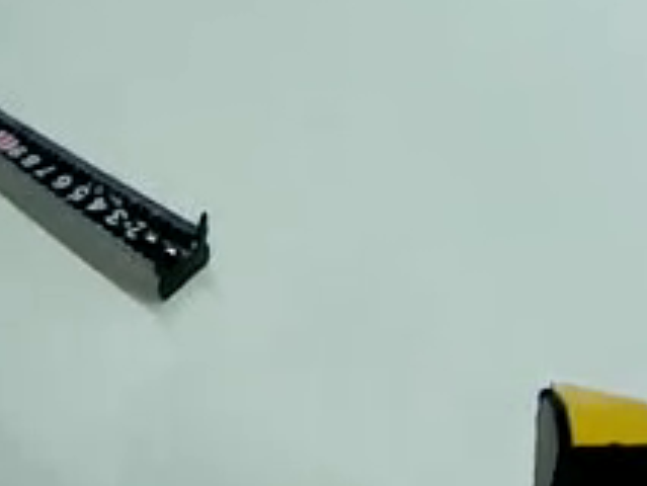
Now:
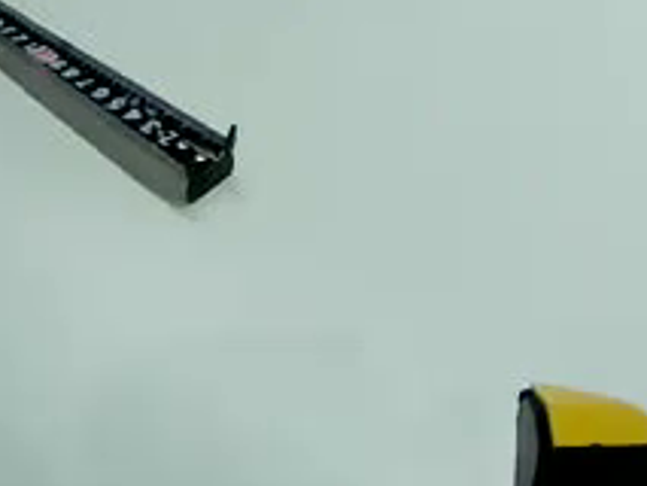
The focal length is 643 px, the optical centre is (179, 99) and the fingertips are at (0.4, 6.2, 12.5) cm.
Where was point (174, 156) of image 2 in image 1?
[143, 251]
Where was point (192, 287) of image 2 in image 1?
[169, 393]
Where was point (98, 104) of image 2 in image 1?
[60, 196]
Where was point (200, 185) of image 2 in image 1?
[172, 281]
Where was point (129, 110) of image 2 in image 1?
[93, 200]
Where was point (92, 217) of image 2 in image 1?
[62, 319]
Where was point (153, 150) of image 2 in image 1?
[120, 245]
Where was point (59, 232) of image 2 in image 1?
[25, 339]
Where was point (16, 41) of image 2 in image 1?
out of view
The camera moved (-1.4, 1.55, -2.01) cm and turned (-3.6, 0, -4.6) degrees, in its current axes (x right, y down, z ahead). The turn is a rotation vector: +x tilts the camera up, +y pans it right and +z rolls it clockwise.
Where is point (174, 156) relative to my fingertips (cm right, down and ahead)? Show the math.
Same point in image 1: (143, 251)
Lens distortion: small
With the camera's turn undone = (143, 251) rotated by (3.6, 0, 4.6) degrees = (133, 206)
Parallax in y = 206 - 156 = 50 px
Pixels from centre = 206 - 99 = 107 px
Depth = (focal length · move down - pixels from centre · move ahead) / parallax = (643 · 1.55 - 107 · (-2.01)) / 50 = (996.65 - (-215.07)) / 50 = 1211.72 / 50 = 24.2 cm
Right of the camera = (x - centre x) · depth / focal length = (174 - 179) · 24.2 / 643 = -0.2 cm
Down from the camera = (y - centre y) · depth / focal length = (156 - 99) · 24.2 / 643 = 2.1 cm
From the fingertips = (right, down, depth) - fingertips = (-0.2, 2.1, 24.2) - (0.4, 6.2, 12.5) = (-0.6, -4.1, 11.7) cm
Would the fingertips close on that exact spot? no
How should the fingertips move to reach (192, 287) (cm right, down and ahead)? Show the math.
Same point in image 1: (169, 393)
Lens distortion: too large to triangulate
Depth ≈ 21.0 cm
Right of the camera ≈ 0.5 cm
Down from the camera ≈ 6.3 cm
From the fingertips = (right, down, depth) - fingertips = (0.5, 6.3, 21.0) - (0.4, 6.2, 12.5) = (0.1, 0.1, 8.5) cm
Would the fingertips close on that exact spot? no
